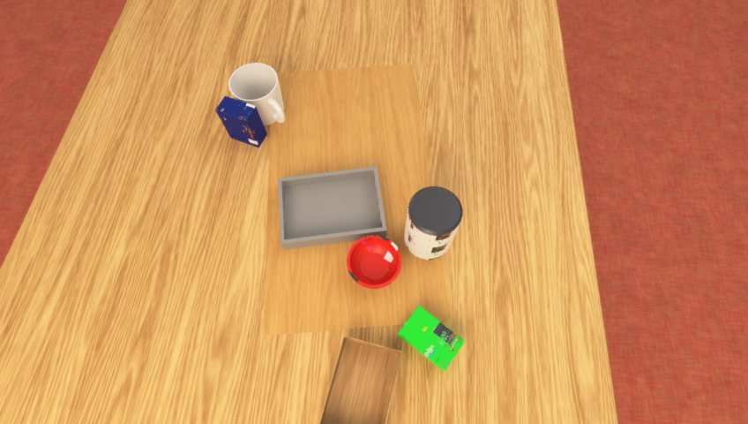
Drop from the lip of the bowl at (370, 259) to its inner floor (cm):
2.5
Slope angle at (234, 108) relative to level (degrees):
0
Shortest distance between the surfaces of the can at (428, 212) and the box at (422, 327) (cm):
7.5
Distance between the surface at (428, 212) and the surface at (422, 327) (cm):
16.2
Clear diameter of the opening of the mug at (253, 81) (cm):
7.9
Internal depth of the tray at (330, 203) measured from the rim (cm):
2.1
